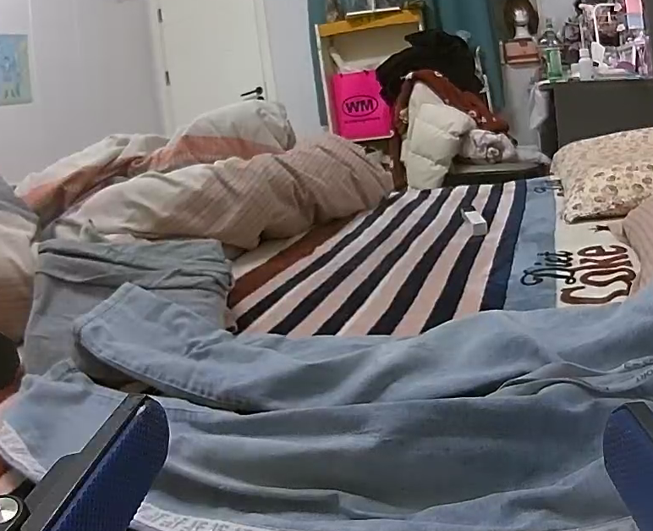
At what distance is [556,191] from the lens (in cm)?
118.7

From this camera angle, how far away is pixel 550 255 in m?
0.782

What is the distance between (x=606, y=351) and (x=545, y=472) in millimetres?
127

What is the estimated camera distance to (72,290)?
64.6 centimetres

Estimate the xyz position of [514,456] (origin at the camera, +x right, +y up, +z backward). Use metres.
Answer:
(0.121, -0.127, -0.311)

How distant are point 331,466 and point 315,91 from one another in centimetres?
327.5

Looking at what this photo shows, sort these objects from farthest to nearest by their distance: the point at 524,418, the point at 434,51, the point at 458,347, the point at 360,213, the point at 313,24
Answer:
the point at 313,24 > the point at 434,51 > the point at 360,213 > the point at 458,347 > the point at 524,418

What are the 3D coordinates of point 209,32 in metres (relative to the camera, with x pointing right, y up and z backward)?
(-0.886, 1.676, -3.465)

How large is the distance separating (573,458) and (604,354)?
0.348 ft

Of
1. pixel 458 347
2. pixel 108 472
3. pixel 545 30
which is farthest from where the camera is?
pixel 545 30

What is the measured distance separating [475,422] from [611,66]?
154.7 cm

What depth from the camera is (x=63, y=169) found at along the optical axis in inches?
38.62

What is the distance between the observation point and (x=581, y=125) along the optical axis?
4.664 feet

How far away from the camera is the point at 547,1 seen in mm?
2673

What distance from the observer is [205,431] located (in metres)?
0.445

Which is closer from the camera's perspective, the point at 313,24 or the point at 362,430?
the point at 362,430

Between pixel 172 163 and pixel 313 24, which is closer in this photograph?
pixel 172 163

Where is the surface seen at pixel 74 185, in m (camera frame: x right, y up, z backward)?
(-0.518, 0.156, -0.965)

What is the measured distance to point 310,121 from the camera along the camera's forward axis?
3422mm

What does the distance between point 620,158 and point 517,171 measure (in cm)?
90.0

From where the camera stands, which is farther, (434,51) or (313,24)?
(313,24)

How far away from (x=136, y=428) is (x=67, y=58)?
3.485 meters

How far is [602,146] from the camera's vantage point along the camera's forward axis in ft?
4.093
